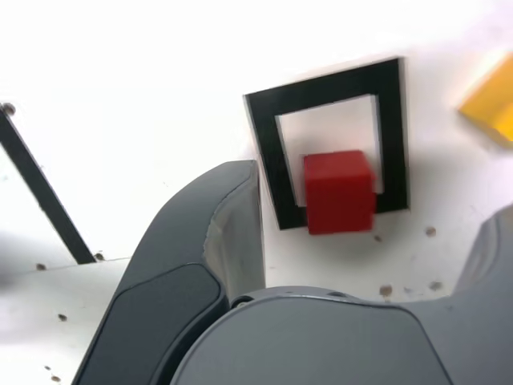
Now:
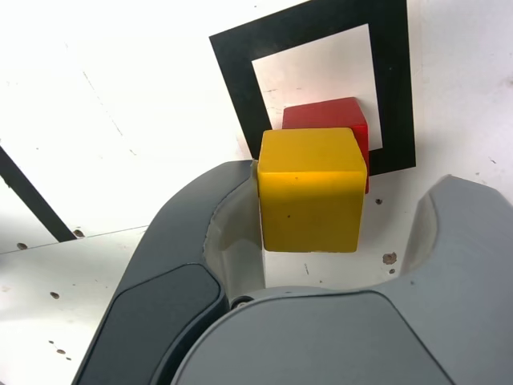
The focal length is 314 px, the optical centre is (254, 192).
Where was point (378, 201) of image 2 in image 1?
[377, 239]
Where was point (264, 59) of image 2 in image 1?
[286, 115]
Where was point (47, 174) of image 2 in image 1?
[80, 200]
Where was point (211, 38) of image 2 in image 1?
[244, 96]
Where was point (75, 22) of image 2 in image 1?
[131, 76]
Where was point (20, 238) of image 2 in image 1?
[41, 259]
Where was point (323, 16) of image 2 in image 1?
[337, 85]
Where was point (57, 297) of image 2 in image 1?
[64, 319]
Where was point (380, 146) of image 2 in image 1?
[381, 191]
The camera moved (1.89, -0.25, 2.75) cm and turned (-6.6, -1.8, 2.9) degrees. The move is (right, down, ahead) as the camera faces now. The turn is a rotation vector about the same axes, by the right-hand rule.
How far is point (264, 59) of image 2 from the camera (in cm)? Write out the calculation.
Same point in image 1: (286, 115)
Lens distortion: small
With the camera's turn undone = (286, 115) rotated by (6.6, 1.8, -2.9) degrees = (292, 73)
Parallax in x = 292 - 264 = 28 px
Pixels from centre = 292 - 254 = 38 px
Depth = (focal length * move right - pixels from centre * move ahead) / parallax = (314 * 1.89 - 38 * 2.75) / 28 = (593.46 - 104.5) / 28 = 488.96 / 28 = 17.5 cm
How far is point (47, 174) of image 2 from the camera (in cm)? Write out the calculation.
Same point in image 1: (80, 200)
Lens distortion: small
With the camera's turn undone = (80, 200) rotated by (6.6, 1.8, -2.9) degrees = (92, 172)
Parallax in x = 92 - 47 = 45 px
Pixels from centre = 92 - 254 = -162 px
Depth = (focal length * move right - pixels from centre * move ahead) / parallax = (314 * 1.89 - (-162) * 2.75) / 45 = (593.46 - (-445.5)) / 45 = 1038.96 / 45 = 23.1 cm
